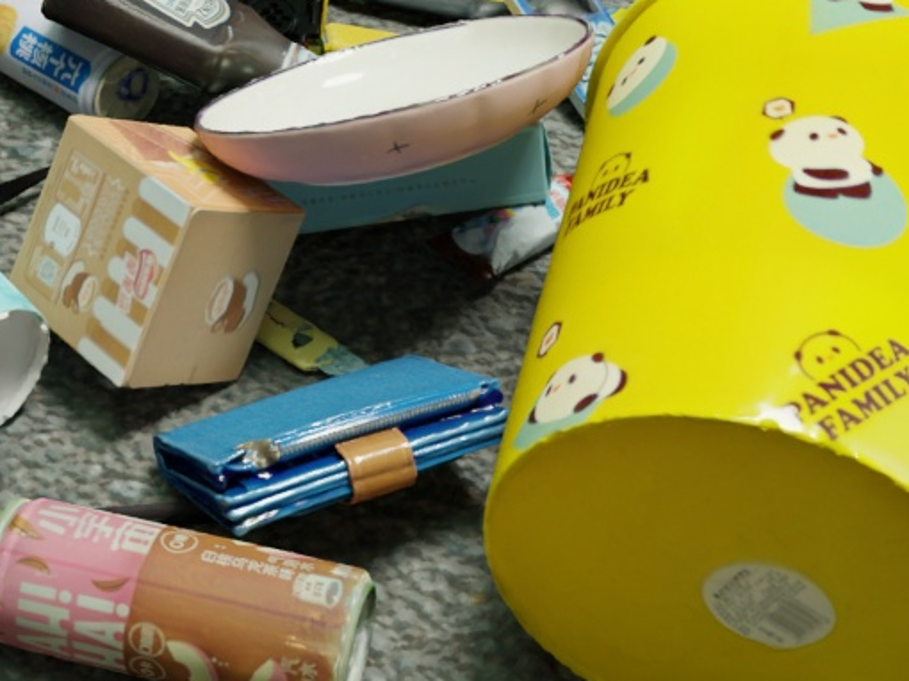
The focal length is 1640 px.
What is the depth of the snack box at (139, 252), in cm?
76.3
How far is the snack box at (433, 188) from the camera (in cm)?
86.9
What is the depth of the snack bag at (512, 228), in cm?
85.9
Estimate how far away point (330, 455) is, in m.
0.682
